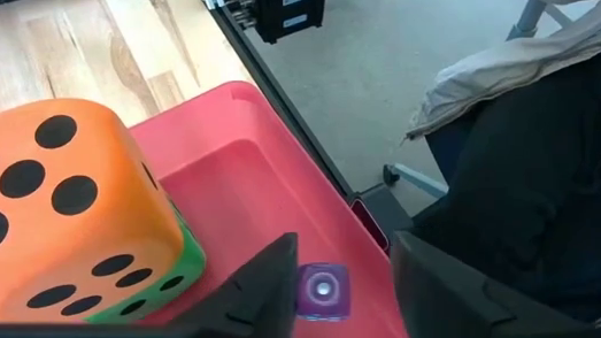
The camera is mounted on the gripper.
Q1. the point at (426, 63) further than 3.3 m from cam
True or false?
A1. false

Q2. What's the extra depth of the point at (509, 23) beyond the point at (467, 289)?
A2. 1.54 m

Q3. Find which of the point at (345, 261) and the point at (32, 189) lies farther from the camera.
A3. the point at (345, 261)

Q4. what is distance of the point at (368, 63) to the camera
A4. 1.46 m

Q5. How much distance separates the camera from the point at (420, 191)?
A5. 1.22 m

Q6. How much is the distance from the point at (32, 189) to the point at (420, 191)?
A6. 1.19 m

